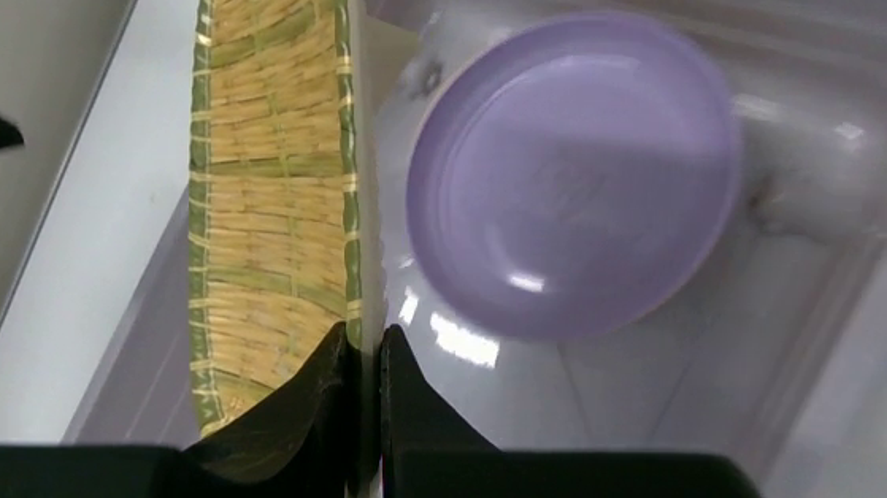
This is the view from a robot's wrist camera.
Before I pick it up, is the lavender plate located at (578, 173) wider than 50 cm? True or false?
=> false
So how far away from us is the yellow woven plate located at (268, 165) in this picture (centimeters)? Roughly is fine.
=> About 23 cm.
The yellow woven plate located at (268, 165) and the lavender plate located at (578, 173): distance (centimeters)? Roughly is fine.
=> roughly 21 cm
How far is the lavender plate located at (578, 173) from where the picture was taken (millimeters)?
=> Roughly 371 mm.
